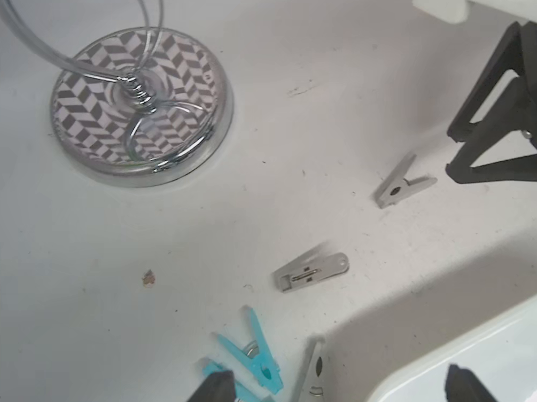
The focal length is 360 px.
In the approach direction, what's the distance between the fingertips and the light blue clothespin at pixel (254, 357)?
4.3 inches

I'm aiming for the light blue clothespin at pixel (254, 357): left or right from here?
left

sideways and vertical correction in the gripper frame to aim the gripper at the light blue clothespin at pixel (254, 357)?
1.7 inches to the left, then 5.6 inches down

